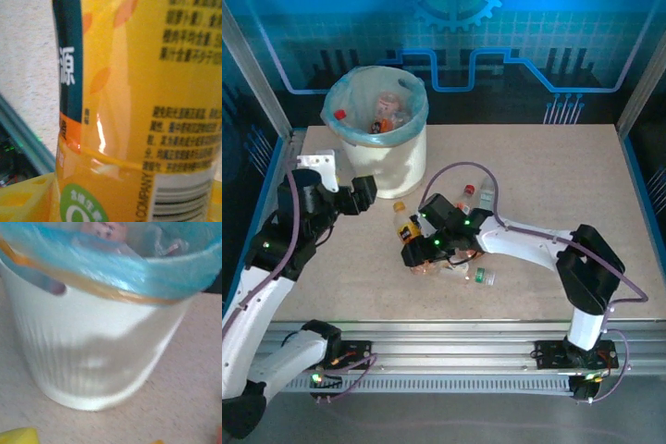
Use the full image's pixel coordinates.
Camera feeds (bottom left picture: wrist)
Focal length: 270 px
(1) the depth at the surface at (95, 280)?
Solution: 0.211 m.
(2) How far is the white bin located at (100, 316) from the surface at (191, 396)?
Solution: Looks like 0.304 m.
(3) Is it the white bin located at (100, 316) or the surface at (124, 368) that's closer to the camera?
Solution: Looks like the white bin located at (100, 316).
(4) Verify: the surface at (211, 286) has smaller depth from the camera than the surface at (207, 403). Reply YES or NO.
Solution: NO.
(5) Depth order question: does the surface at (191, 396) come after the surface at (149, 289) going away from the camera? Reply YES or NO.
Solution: YES.
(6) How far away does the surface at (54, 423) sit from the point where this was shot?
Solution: Depth: 0.422 m.
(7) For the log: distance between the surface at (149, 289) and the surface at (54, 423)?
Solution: Estimated: 0.290 m.
